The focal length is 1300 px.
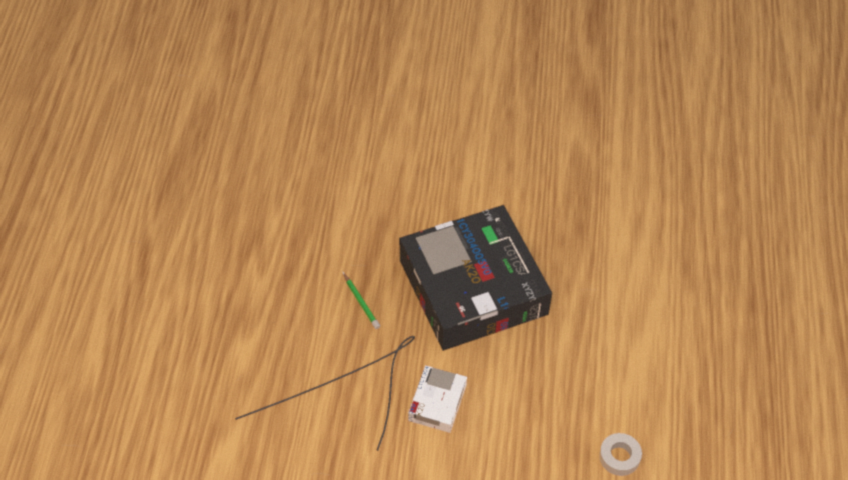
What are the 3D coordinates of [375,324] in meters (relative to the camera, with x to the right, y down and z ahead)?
(-0.077, 0.135, 2.071)

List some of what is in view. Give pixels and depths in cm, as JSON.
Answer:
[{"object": "pencil", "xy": [362, 302], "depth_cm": 209.5}]

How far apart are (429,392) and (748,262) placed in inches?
23.46

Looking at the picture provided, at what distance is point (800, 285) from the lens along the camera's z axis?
2137 mm

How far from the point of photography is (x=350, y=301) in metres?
2.107

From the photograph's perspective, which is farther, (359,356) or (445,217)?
(445,217)

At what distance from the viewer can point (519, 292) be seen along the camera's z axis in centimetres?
204.2

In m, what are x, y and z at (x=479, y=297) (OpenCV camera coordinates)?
(0.087, 0.090, 2.036)

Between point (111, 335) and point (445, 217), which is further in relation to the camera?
point (445, 217)

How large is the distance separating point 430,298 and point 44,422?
2.029 feet

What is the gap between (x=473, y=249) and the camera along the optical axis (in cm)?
209.0

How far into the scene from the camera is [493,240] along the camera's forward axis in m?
2.101

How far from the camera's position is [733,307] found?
2110 millimetres

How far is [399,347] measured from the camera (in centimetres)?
205.4

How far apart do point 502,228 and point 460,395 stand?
0.981 feet

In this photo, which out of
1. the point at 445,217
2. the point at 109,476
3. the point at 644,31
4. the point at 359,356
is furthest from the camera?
the point at 644,31

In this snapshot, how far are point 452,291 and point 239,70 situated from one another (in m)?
0.660

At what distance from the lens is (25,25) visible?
2.464 metres
